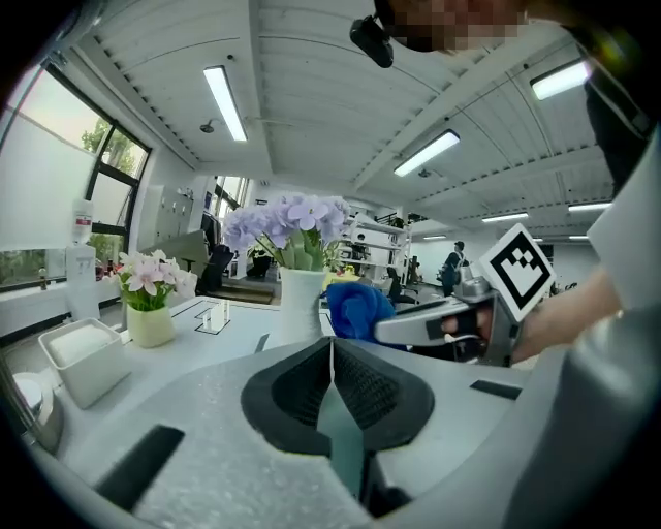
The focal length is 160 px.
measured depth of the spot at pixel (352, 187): 3.48m.
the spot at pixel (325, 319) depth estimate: 0.55m.
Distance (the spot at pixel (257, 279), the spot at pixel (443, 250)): 5.80m.
